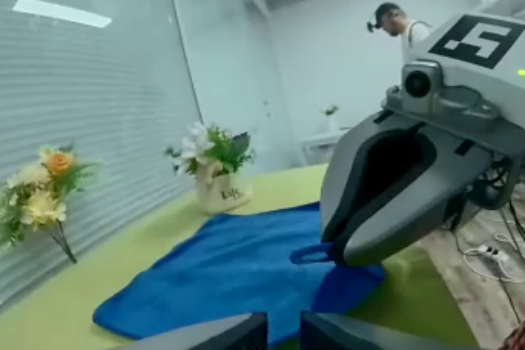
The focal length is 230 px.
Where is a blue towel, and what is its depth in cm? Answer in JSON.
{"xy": [234, 267], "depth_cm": 25.8}
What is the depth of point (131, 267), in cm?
31.4
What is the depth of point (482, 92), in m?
0.106
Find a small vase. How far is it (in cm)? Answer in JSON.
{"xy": [220, 194], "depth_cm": 48.3}
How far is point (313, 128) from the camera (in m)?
2.898
